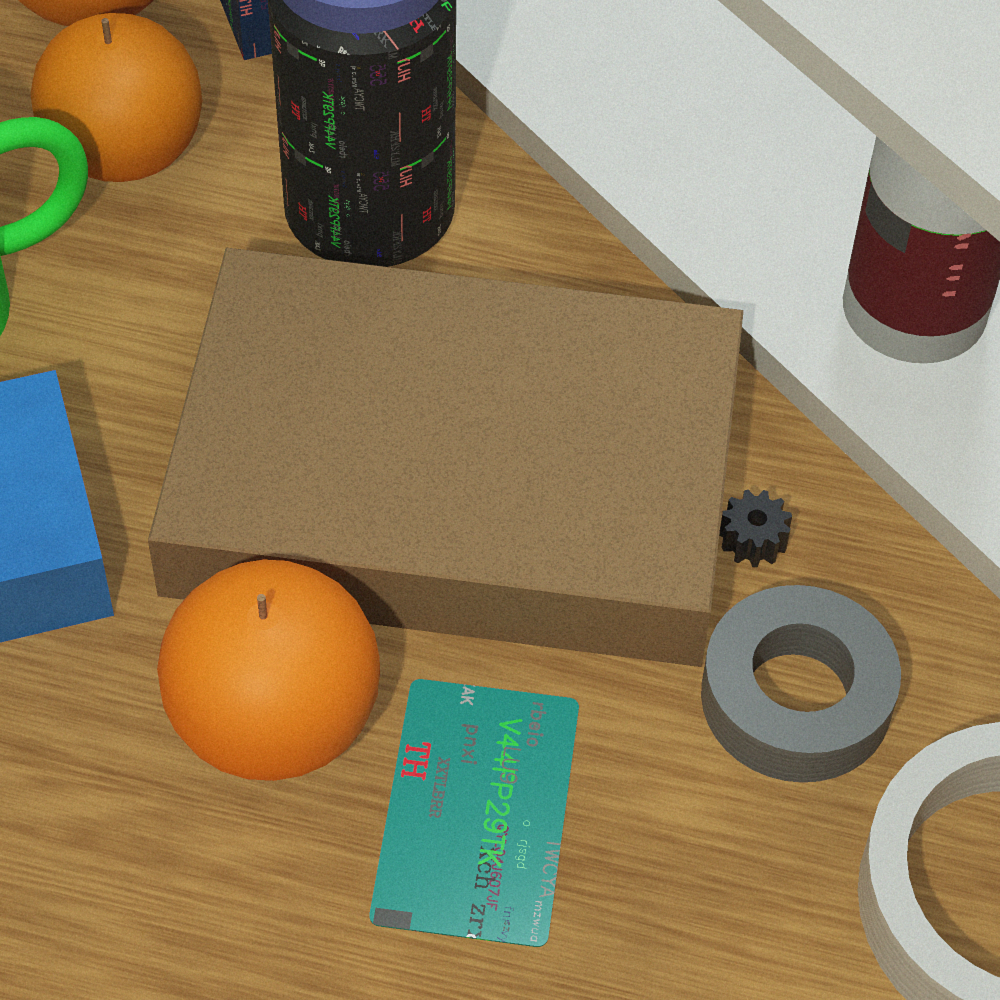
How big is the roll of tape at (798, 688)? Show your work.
Real span ≈ 6.4 cm
Endpoints: (776, 778), (823, 589)
Span in the image = sqrt((823 - 776)^2 + (778 - 589)^2) = 195 px
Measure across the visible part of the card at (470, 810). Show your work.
Real span ≈ 5.4 cm
Endpoints: (390, 800), (563, 823)
Span in the image = sqrt((563 - 390)^2 + (823 - 800)^2) = 175 px
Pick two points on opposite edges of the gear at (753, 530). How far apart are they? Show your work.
Real span ≈ 2.3 cm
Endpoints: (748, 559), (762, 491)
Span in the image = sqrt((762 - 748)^2 + (559 - 491)^2) = 69 px
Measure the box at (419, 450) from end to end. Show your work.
Real span ≈ 17.6 cm
Endpoints: (180, 420), (723, 488)
Span in the image = sqrt((723 - 180)^2 + (488 - 420)^2) = 547 px
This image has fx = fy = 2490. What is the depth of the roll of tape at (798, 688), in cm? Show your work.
Depth = focal length * real span / span in the image = 2490 * 6.4 / 195 = 81.7 cm
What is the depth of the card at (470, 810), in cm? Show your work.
Depth = focal length * real span / span in the image = 2490 * 5.4 / 175 = 76.8 cm
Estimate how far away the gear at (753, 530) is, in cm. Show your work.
Depth = focal length * real span / span in the image = 2490 * 2.3 / 69 = 83.0 cm
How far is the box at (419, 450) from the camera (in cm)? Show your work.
Depth = focal length * real span / span in the image = 2490 * 17.6 / 547 = 80.1 cm
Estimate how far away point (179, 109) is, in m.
0.881
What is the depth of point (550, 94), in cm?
92.1
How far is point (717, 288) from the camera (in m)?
0.870
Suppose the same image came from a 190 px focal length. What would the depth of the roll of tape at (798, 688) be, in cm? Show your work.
Depth = focal length * real span / span in the image = 190 * 6.4 / 195 = 6.2 cm
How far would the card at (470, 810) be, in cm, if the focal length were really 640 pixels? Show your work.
Depth = focal length * real span / span in the image = 640 * 5.4 / 175 = 19.7 cm
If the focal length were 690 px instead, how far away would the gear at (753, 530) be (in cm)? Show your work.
Depth = focal length * real span / span in the image = 690 * 2.3 / 69 = 23.0 cm
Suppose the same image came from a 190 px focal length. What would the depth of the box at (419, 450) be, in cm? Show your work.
Depth = focal length * real span / span in the image = 190 * 17.6 / 547 = 6.1 cm
